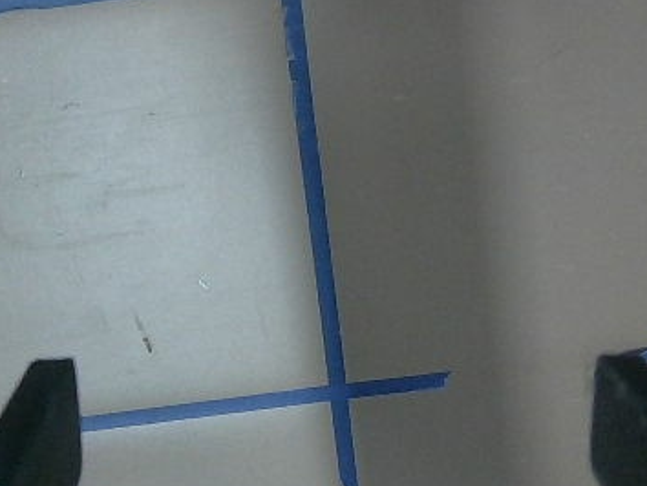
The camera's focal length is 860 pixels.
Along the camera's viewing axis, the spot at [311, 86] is 17.0 inches out.
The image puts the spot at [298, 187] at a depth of 17.8 inches.
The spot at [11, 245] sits 17.8 inches from the camera.
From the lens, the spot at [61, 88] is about 16.7 inches away.
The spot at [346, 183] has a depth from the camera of 17.8 inches.
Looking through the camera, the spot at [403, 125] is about 17.4 inches away.
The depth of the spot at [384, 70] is 17.0 inches.
